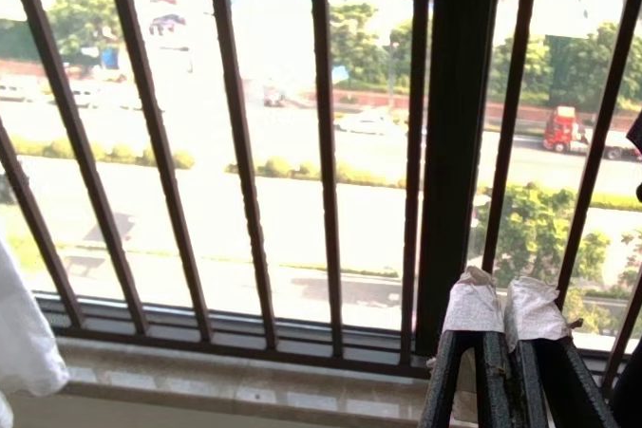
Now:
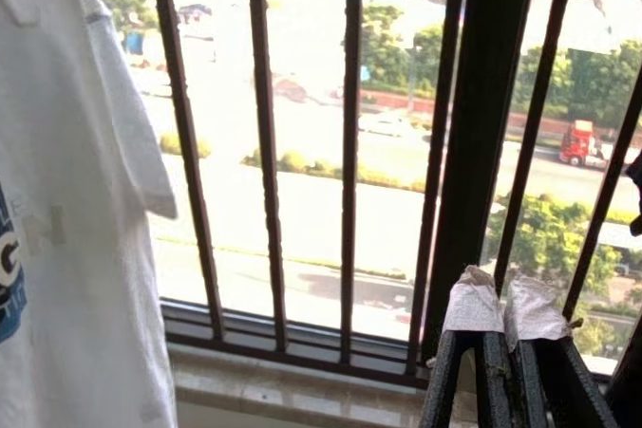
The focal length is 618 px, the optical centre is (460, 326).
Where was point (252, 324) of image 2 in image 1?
[240, 323]
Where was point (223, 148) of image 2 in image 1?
[207, 159]
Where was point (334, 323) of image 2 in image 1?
[324, 317]
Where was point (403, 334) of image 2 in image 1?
[395, 324]
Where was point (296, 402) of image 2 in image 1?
[290, 400]
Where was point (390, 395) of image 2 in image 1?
[386, 386]
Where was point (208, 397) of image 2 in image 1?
[200, 400]
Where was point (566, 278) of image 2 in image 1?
[557, 265]
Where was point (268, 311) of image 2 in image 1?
[255, 311]
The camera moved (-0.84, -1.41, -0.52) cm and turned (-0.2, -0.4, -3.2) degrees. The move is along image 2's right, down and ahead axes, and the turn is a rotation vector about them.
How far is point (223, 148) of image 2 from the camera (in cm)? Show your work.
In image 1: (207, 159)
Lens distortion: small
Without the rotation = (207, 159) rotated by (0.2, 0.4, 3.2) degrees = (222, 143)
Shift in y = 143 - 148 = -5 px, too small to triangulate
Depth by eye ≈ 111.7 cm
